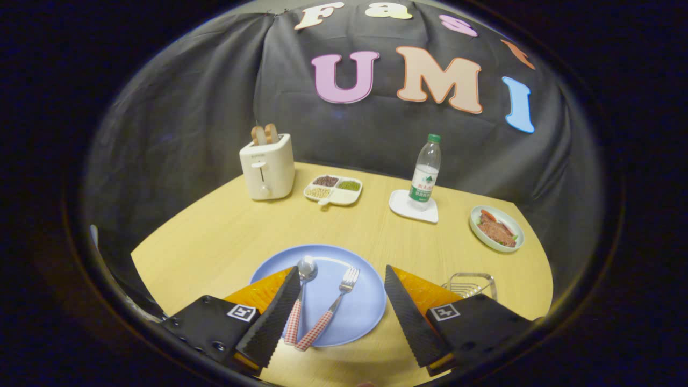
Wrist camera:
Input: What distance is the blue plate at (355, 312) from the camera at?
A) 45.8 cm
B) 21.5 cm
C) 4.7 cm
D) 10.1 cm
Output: B
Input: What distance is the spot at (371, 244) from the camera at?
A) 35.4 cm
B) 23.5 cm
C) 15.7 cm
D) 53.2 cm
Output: A
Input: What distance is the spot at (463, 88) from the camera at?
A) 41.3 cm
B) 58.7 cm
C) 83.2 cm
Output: A
